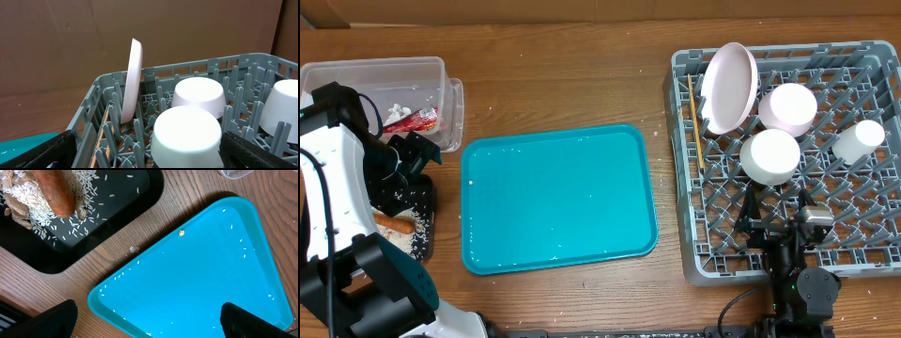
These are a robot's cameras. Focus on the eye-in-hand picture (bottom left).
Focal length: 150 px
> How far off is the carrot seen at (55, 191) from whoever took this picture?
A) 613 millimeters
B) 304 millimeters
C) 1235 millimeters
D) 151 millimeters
D)
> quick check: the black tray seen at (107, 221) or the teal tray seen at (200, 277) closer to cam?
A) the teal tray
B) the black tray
B)
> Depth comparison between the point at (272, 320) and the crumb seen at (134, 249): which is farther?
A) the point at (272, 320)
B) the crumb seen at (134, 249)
A)
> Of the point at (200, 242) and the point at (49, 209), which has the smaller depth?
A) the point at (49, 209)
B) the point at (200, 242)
A)
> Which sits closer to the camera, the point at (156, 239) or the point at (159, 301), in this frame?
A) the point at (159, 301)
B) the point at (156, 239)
B)
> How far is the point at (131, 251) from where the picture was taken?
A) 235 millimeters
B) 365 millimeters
A)
